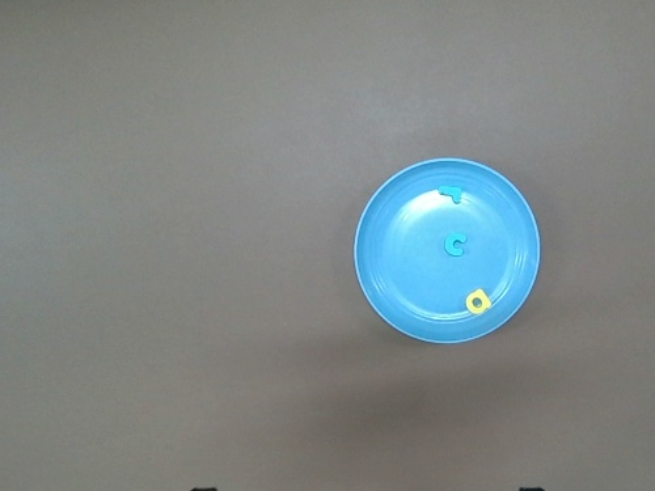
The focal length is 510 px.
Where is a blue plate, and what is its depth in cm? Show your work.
Pixel: (446, 241)
Edge pixels: (355, 250), (539, 250)
Size in the image = 539 − 355 = 184 px
Actual size ≈ 19.7 cm
Distance from the camera = focal length × actual size ÷ size in the image = 510 × 19.7 ÷ 184 = 54.6 cm
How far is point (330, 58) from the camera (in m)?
0.53
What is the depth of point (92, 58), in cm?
53.5
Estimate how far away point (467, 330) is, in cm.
56.5
